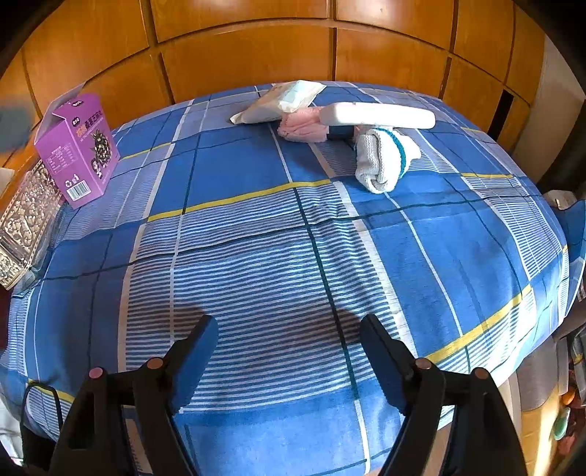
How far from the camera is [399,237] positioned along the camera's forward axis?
0.148 metres

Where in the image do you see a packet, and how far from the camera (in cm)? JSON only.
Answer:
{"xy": [282, 101], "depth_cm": 20.7}

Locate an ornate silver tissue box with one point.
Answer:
(26,220)

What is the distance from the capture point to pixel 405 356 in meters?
0.073

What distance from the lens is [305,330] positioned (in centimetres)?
11.7

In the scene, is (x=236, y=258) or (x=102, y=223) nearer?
(x=236, y=258)

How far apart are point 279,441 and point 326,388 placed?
3.8 centimetres

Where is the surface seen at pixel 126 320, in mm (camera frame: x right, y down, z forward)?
(-108, 43, 118)

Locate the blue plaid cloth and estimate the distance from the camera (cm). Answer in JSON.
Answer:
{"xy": [293, 256], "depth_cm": 14.3}

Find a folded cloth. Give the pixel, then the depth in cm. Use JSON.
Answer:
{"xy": [304, 128], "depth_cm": 20.8}

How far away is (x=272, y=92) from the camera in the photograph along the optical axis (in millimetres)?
223

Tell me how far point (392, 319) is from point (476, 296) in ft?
0.253

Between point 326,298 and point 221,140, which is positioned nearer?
point 326,298

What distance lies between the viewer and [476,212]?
0.536ft

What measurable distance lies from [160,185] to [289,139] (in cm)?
14.5

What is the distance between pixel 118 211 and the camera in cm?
18.1

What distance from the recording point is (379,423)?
87 mm

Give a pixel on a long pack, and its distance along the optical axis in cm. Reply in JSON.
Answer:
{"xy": [377, 115], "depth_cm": 14.1}

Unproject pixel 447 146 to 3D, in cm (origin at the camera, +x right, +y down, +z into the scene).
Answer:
(23.4, -16.1, 24.1)

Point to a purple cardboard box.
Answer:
(79, 147)

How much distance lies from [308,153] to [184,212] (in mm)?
135

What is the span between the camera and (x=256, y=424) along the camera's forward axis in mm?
89

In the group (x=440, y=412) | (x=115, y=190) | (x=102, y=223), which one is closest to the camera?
(x=440, y=412)
